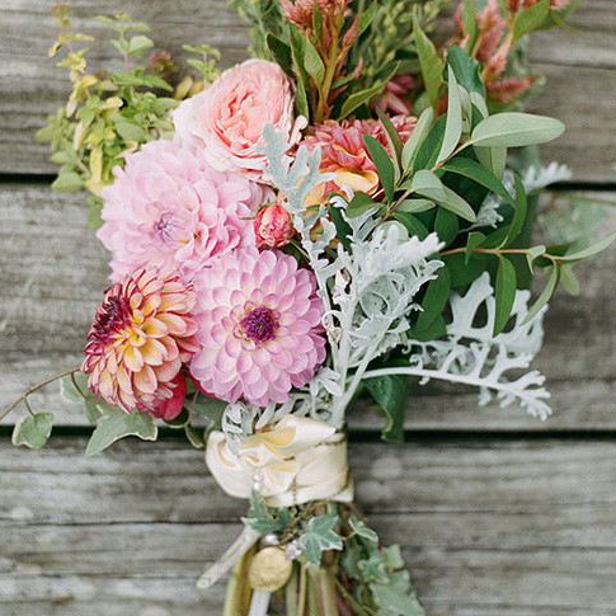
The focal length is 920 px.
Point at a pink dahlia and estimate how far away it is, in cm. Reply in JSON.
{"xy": [174, 211], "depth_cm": 48.2}
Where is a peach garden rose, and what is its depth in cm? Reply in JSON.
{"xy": [239, 116], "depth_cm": 48.2}
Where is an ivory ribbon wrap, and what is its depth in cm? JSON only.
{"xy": [285, 464], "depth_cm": 54.7}
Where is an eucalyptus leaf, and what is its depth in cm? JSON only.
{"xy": [516, 130], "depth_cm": 43.9}
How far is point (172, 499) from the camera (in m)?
0.64
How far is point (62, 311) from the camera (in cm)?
62.9
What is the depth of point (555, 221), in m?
0.64
